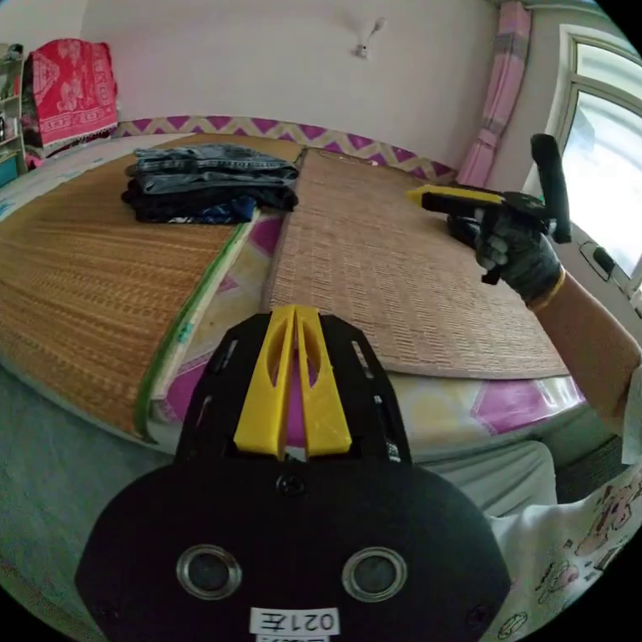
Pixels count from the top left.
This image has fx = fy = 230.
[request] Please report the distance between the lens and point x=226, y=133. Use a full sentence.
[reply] In camera coordinates, point x=226, y=133 has a depth of 5.0 ft.
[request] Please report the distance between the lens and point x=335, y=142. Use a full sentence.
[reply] In camera coordinates, point x=335, y=142 has a depth of 5.4 ft.
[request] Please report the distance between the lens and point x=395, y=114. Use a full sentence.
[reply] In camera coordinates, point x=395, y=114 has a depth of 4.8 ft.
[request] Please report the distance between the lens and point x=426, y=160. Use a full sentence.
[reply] In camera coordinates, point x=426, y=160 has a depth of 5.7 ft.
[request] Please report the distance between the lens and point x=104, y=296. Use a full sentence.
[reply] In camera coordinates, point x=104, y=296 has a depth of 0.9 ft.
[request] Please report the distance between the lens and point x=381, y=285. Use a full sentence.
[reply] In camera coordinates, point x=381, y=285 has a depth of 1.5 ft.
